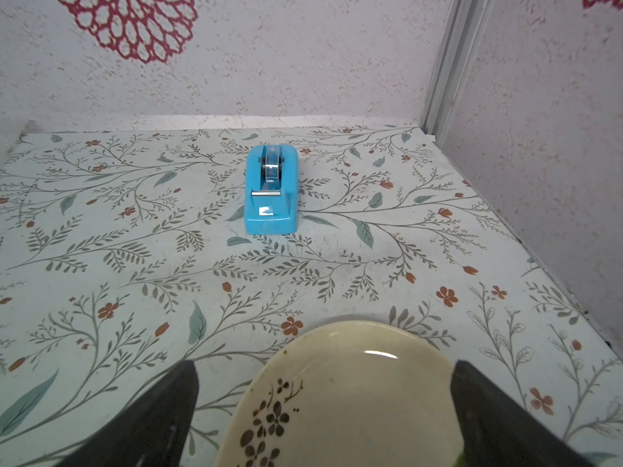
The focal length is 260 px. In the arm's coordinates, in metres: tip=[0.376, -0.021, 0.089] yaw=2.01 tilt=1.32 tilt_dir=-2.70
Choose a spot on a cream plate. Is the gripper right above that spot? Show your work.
Cream plate: pixel (358, 404)
Going straight down, the gripper lands at: (324, 438)
Offset right in the picture ≈ 0.020 m
Offset up in the picture ≈ 0.017 m
Picture right, in the arm's axes = (cos(yaw), sin(yaw)) = (cos(2.01), sin(2.01)) = (-0.425, 0.905)
Picture up, in the arm's axes = (-sin(yaw), cos(yaw)) = (-0.905, -0.425)
Move = offset right × picture right + offset up × picture up = 0.020 × (-0.425, 0.905) + 0.017 × (-0.905, -0.425) = (-0.024, 0.011) m
Target = tip + move = (0.376, -0.021) + (-0.024, 0.011) = (0.352, -0.010) m
Length of the move = √((-0.024)² + 0.011²) = 0.026 m
Lined up (within 0.02 m)? 0.026 ≥ 0.02, so no
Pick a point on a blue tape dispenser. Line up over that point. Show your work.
Blue tape dispenser: pixel (272, 193)
Going straight down, the gripper lands at: (324, 438)
Offset right in the picture ≈ -0.050 m
Offset up in the picture ≈ 0.159 m
Picture right, in the arm's axes = (cos(yaw), sin(yaw)) = (cos(2.01), sin(2.01)) = (-0.425, 0.905)
Picture up, in the arm's axes = (-sin(yaw), cos(yaw)) = (-0.905, -0.425)
Move = offset right × picture right + offset up × picture up = -0.050 × (-0.425, 0.905) + 0.159 × (-0.905, -0.425) = (-0.123, -0.113) m
Target = tip + move = (0.376, -0.021) + (-0.123, -0.113) = (0.253, -0.134) m
Length of the move = √((-0.123)² + (-0.113)²) = 0.167 m
Already lined up (within 0.02 m)? 0.167 ≥ 0.02, so no
